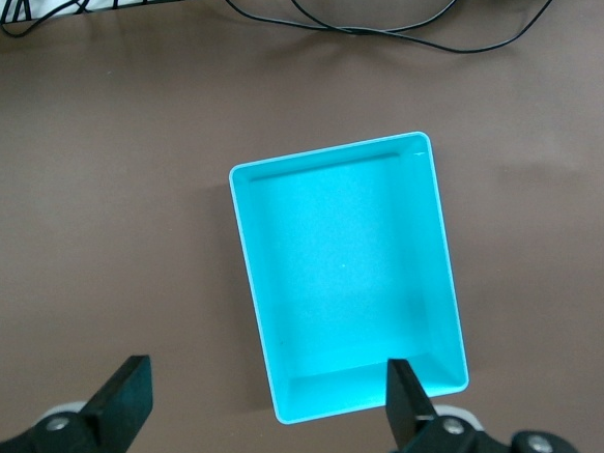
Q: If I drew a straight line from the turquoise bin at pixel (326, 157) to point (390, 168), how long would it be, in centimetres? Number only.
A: 11.4
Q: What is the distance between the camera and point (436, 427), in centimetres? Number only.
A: 10.5
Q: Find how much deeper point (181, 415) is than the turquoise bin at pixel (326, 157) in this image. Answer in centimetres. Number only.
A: 7.8
